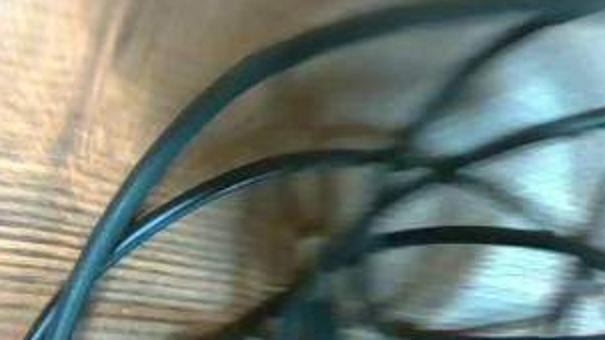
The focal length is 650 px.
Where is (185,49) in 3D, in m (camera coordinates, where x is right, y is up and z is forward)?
(-0.019, 0.020, 0.109)

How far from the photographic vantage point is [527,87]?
5.58 inches

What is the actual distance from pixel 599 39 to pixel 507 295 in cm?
6.8

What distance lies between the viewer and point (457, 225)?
151 millimetres

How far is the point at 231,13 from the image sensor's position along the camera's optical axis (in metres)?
0.11

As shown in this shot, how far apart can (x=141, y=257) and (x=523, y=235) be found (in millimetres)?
95

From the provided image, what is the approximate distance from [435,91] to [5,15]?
79 mm

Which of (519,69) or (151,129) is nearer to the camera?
(151,129)

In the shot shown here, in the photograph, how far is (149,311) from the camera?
126 millimetres

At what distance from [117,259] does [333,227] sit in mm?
44

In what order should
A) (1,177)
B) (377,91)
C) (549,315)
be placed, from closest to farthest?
(1,177), (377,91), (549,315)

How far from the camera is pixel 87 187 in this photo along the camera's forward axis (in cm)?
11.1

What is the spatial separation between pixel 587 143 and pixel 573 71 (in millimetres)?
21

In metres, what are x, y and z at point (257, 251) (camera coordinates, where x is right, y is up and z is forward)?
(-0.009, -0.016, 0.130)

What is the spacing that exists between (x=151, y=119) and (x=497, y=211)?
86 mm

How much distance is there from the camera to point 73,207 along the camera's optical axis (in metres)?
0.11

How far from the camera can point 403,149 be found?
5.31 inches

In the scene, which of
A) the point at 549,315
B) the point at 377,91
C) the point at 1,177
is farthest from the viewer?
the point at 549,315

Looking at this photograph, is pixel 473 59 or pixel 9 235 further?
pixel 473 59

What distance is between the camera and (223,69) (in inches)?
4.44

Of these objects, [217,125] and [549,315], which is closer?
[217,125]

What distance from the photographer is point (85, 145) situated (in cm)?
10.8

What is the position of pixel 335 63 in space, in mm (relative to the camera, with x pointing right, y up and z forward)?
(6, 20, 121)
